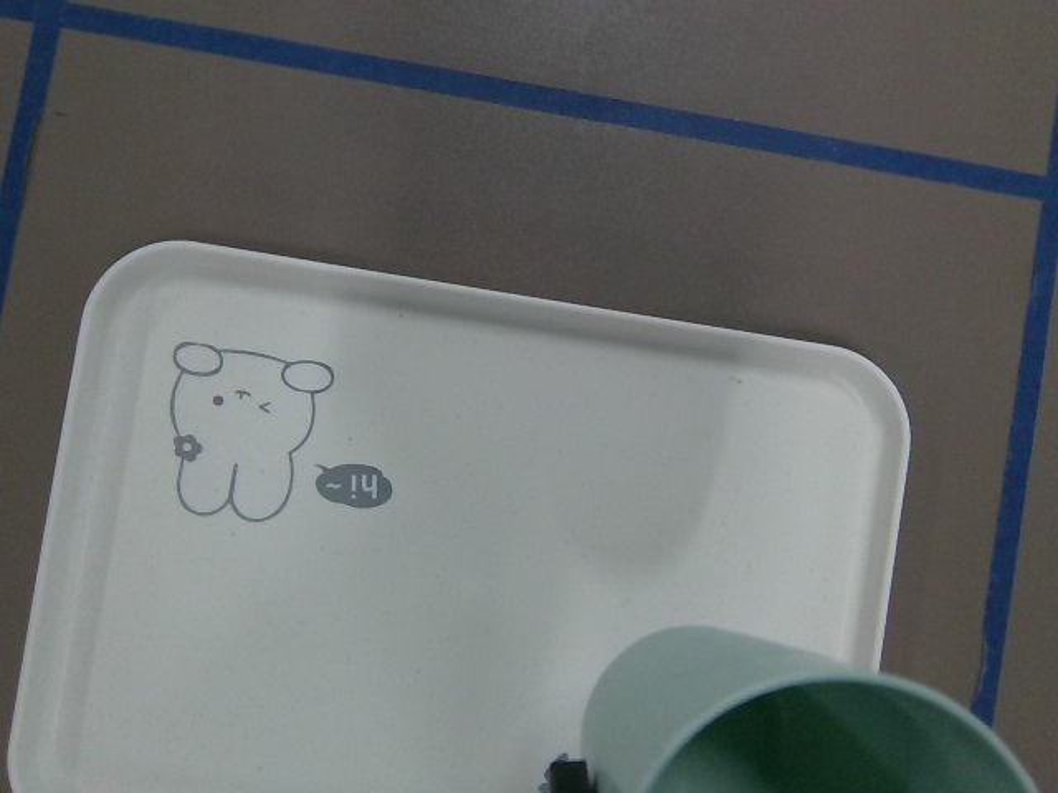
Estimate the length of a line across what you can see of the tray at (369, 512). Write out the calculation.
Physical span: about 31.7 cm
Opposite edges: (50, 509), (880, 636)
Span in pixels = sqrt((880 - 50)^2 + (636 - 509)^2) = 840 px
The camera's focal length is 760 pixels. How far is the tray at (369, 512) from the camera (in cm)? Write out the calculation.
Distance from the camera = focal length * physical span / span in pixels = 760 * 31.7 / 840 = 28.7 cm
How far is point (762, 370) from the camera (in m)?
0.30
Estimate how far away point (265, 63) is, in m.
0.29
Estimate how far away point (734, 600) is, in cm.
29.5
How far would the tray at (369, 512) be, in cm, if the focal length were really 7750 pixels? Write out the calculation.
Distance from the camera = focal length * physical span / span in pixels = 7750 * 31.7 / 840 = 292.5 cm
